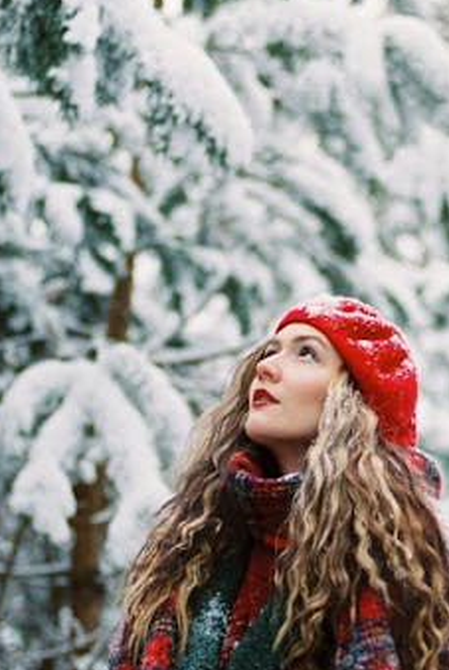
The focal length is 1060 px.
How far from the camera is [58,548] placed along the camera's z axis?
682cm

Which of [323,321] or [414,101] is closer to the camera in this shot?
[323,321]

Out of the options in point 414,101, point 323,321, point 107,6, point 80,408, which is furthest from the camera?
point 414,101

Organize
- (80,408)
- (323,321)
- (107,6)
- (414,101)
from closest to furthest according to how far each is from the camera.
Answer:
(323,321) → (107,6) → (80,408) → (414,101)

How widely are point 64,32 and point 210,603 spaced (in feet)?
6.42

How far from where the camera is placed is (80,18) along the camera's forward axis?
3.17 metres

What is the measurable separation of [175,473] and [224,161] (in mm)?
1506

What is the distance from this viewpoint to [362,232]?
5.39 metres

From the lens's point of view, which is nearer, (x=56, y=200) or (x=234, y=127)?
(x=234, y=127)

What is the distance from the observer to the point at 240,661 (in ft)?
6.22

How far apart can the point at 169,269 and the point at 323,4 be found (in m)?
1.66

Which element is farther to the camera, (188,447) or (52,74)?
(52,74)

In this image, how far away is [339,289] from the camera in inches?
225

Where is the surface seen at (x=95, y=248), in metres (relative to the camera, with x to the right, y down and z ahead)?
(-0.65, -0.43, 5.46)

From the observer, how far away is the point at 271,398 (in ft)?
7.08

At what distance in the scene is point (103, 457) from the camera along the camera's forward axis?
4459 millimetres

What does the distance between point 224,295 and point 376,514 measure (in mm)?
4117

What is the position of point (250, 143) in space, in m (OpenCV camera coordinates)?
(0.09, -0.63, 3.57)

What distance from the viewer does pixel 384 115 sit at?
4829mm

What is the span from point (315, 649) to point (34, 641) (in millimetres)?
6703

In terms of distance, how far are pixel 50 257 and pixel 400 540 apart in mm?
4007

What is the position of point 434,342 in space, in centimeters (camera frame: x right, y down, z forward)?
(158, 6, 795)

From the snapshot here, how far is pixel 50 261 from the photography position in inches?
225
